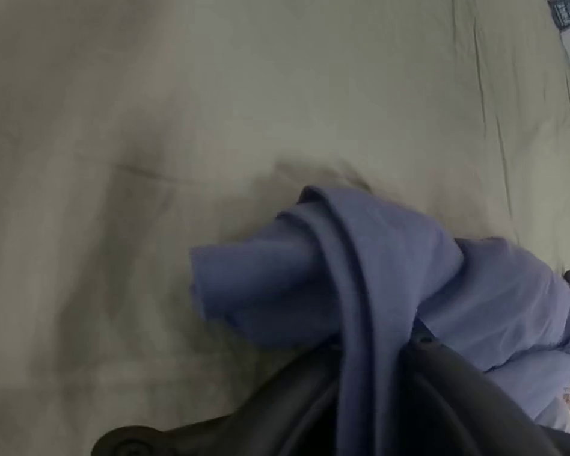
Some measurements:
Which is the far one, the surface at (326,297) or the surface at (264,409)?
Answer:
surface at (326,297)
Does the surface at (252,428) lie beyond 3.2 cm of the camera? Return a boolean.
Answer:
true
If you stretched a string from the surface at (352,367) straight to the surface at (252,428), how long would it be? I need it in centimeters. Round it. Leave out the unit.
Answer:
3
